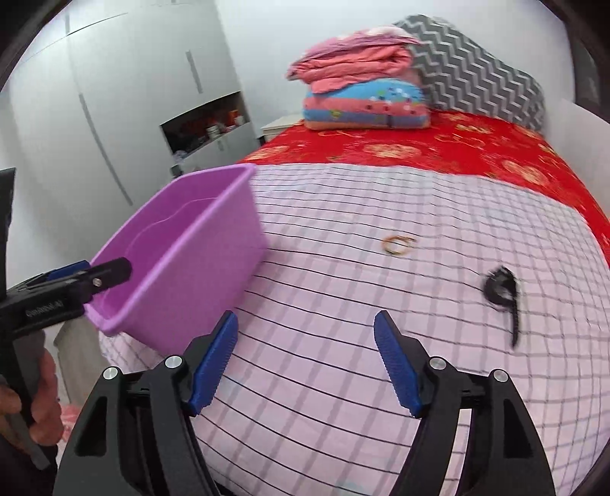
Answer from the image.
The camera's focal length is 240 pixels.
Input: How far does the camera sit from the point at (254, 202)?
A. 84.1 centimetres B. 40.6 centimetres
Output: B. 40.6 centimetres
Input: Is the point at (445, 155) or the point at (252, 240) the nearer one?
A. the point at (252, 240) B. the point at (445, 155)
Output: A. the point at (252, 240)
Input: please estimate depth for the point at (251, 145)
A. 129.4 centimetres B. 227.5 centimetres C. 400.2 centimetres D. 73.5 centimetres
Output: B. 227.5 centimetres
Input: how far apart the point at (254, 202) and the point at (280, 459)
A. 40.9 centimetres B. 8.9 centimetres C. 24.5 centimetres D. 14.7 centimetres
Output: A. 40.9 centimetres
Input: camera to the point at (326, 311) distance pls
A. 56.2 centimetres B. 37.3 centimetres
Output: B. 37.3 centimetres
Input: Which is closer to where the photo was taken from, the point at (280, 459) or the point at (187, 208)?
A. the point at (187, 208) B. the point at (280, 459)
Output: B. the point at (280, 459)
